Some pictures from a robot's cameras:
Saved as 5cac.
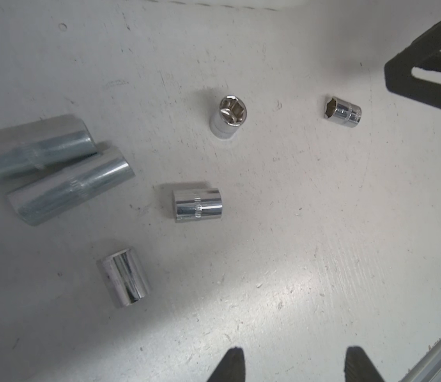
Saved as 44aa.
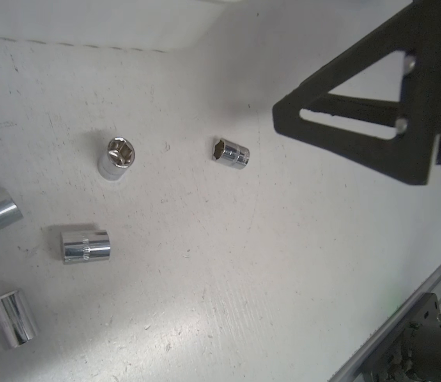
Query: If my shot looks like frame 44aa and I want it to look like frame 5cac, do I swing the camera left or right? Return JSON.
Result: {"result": "left"}
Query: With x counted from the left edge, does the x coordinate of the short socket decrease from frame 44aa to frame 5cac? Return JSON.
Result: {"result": "no"}
